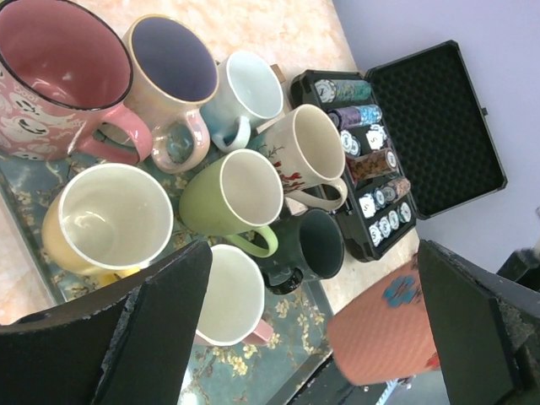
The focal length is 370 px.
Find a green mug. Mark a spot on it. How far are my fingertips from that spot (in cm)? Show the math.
Where the fingertips would meet: pixel (313, 250), depth ≈ 14.9 cm
Green mug: pixel (218, 211), depth ≈ 35.2 cm
Ahead = object depth − fingertip depth = 35.2 − 14.9 = 20.3 cm
Right of the fingertips ≈ -9.1 cm
Down from the fingertips ≈ -1.1 cm
Straight-line distance = √(ahead² + right² + down²) = √(20.3² + (-9.1)² + (-1.1)²) = 22.3 cm
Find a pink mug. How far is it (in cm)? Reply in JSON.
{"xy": [55, 71], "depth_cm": 30.7}
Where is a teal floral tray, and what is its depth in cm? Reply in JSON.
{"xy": [243, 373], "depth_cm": 42.7}
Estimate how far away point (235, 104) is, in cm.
41.0
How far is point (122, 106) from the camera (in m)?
0.28
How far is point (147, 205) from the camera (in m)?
0.31
